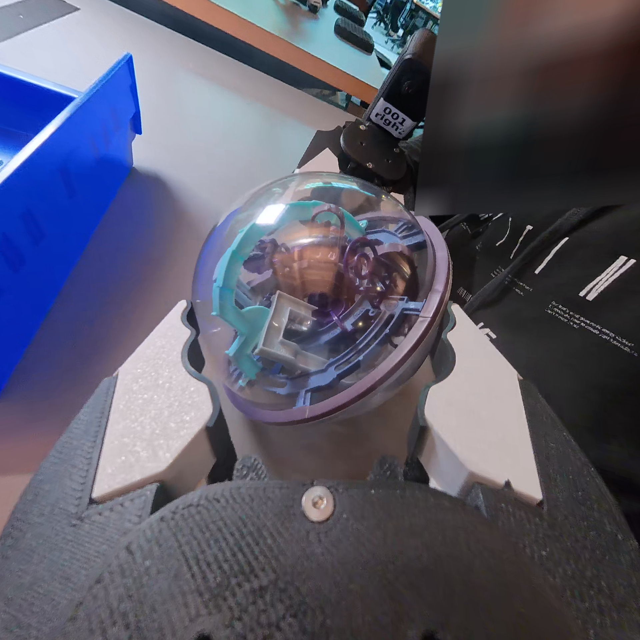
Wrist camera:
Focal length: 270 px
[request] Pixel (283, 172) — depth? (Unit: meters) Answer in JSON.
[reply] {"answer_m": 0.404}
[request] What's the depth to pixel (93, 354)? (Unit: meters) Answer in JSON.
[reply] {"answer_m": 0.191}
[request] what is distance between pixel (187, 392) and pixel (0, 39)
(Unit: meters) Answer in JSON.
[reply] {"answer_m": 0.570}
[request] how far pixel (283, 172) from pixel (168, 250)
(Unit: meters) Answer in JSON.
[reply] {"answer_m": 0.231}
[request] Tell me how far into the scene pixel (168, 250) sits, measured from the camera. (Unit: meters) Answer in JSON.
[reply] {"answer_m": 0.259}
[request] Which is the more distant of pixel (627, 281) and pixel (0, 39)? Answer in JSON.
[reply] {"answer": "pixel (0, 39)"}
